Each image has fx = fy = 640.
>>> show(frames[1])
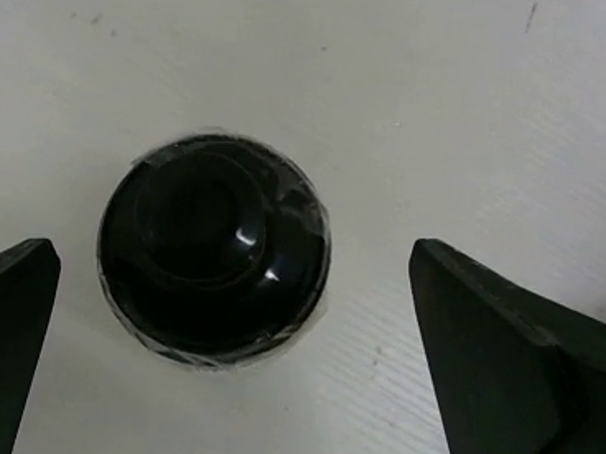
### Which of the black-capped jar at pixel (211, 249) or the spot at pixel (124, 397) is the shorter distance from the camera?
The black-capped jar at pixel (211, 249), by the look of it.

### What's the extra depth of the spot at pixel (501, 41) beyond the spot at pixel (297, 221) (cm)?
14 cm farther.

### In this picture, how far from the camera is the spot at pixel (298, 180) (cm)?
The spot at pixel (298, 180) sits about 16 cm away.

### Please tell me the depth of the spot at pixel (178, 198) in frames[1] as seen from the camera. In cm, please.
About 12 cm from the camera.

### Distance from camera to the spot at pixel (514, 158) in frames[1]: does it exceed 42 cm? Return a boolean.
false

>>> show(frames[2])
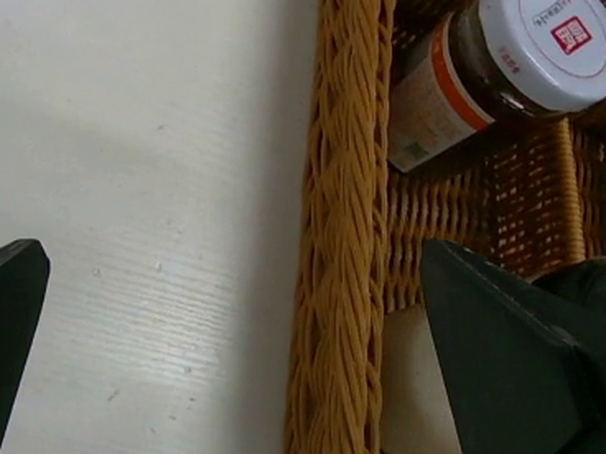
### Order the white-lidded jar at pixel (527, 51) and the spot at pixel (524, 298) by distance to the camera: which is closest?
Going with the spot at pixel (524, 298).

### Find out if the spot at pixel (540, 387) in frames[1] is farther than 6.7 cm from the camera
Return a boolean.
true

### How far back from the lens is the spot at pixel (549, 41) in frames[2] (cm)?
The depth is 24 cm.

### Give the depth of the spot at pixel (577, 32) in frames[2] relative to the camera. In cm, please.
Depth: 24 cm.

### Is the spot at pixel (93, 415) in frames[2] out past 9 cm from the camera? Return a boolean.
true

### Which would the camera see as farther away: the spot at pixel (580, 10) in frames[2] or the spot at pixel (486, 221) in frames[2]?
The farther one is the spot at pixel (486, 221) in frames[2].

